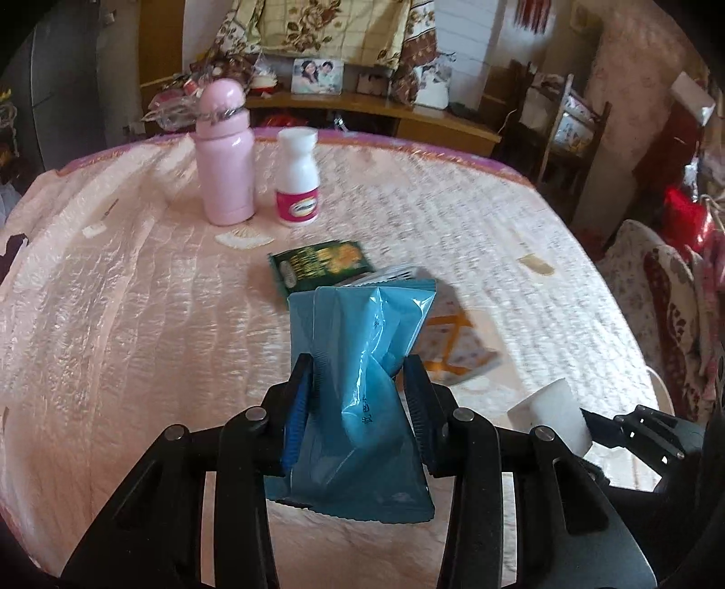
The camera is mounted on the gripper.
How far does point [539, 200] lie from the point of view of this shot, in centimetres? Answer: 51.1 cm or so.
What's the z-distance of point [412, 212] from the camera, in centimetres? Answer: 36.1 cm, roughly.
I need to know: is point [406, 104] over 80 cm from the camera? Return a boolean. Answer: true
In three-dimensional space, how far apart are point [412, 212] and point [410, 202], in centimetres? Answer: Around 2.7 cm.
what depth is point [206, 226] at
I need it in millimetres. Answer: It's 287 mm away.
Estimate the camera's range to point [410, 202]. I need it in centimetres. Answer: Around 37.8 cm.
